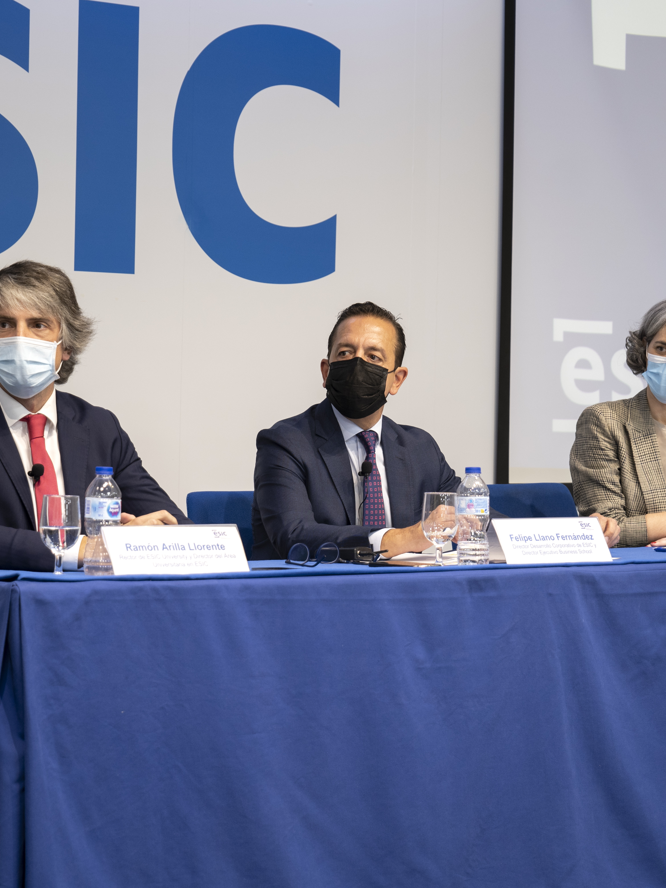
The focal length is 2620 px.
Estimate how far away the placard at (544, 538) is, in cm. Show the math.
Opposite edges: (498, 541), (605, 538)
Physical span ≈ 21.6 cm
Apparent span = √((605 - 498)² + (541 - 538)²) = 107 px
Distance from the camera = focal length · physical span / apparent span = 2620 · 21.6 / 107 = 528.9 cm
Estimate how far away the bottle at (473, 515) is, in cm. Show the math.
Opposite edges: (473, 466), (473, 564)
Physical span ≈ 18.6 cm
Apparent span = 564 - 466 = 98 px
Distance from the camera = focal length · physical span / apparent span = 2620 · 18.6 / 98 = 497.3 cm
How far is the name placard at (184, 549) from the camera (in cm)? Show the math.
Opposite edges: (108, 551), (243, 548)
Physical span ≈ 24.7 cm
Apparent span = √((243 - 108)² + (551 - 548)²) = 135 px
Distance from the camera = focal length · physical span / apparent span = 2620 · 24.7 / 135 = 479.4 cm
